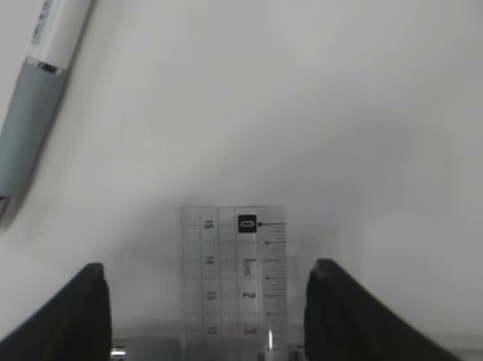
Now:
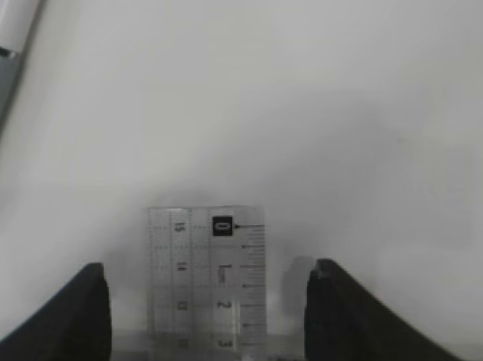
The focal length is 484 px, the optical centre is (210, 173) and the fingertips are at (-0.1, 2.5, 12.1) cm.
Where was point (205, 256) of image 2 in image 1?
[232, 250]
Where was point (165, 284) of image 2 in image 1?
[195, 276]
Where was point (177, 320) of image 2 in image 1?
[206, 308]
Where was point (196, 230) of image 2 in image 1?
[223, 227]
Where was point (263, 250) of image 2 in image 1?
[284, 245]
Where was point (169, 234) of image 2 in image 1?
[199, 230]
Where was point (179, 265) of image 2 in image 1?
[208, 259]
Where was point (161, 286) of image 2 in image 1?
[192, 278]
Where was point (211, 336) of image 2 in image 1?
[238, 324]
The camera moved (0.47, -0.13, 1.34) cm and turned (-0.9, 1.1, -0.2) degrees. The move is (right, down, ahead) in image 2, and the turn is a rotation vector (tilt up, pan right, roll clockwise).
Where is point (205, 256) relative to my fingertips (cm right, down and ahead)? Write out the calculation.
Same point in image 1: (232, 250)
Lens distortion: small
With the camera's turn undone = (232, 250) rotated by (0.9, -1.1, 0.2) degrees = (222, 242)
Shift in x = 222 - 205 = 17 px
Pixels from centre = 222 - 210 = 12 px
Depth = (focal length * move right - pixels from centre * move ahead) / shift = (484 * 0.47 - 12 * 1.34) / 17 = (227.48 - 16.08) / 17 = 211.4 / 17 = 12.4 cm
Right of the camera = (x - centre x) * depth / focal length = (205 - 210) * 12.4 / 484 = -0.1 cm
Down from the camera = (y - centre y) * depth / focal length = (256 - 173) * 12.4 / 484 = 2.1 cm
From the fingertips = (right, down, depth) - fingertips = (-0.1, 2.1, 12.4) - (-0.1, 2.5, 12.1) = (0.0, -0.4, 0.3) cm
Between the fingers? yes
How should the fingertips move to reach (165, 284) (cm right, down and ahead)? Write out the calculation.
Same point in image 1: (195, 276)
Lens distortion: small
With the camera's turn undone = (195, 276) rotated by (0.9, -1.1, 0.2) degrees = (185, 268)
Shift in x = 185 - 165 = 20 px
Pixels from centre = 185 - 210 = -25 px
Depth = (focal length * move right - pixels from centre * move ahead) / shift = (484 * 0.47 - (-25) * 1.34) / 20 = (227.48 - (-33.5)) / 20 = 260.98 / 20 = 13.0 cm
Right of the camera = (x - centre x) * depth / focal length = (165 - 210) * 13.0 / 484 = -1.2 cm
Down from the camera = (y - centre y) * depth / focal length = (284 - 173) * 13.0 / 484 = 3.0 cm
From the fingertips = (right, down, depth) - fingertips = (-1.2, 3.0, 13.0) - (-0.1, 2.5, 12.1) = (-1.1, 0.5, 0.9) cm
Between the fingers? maybe
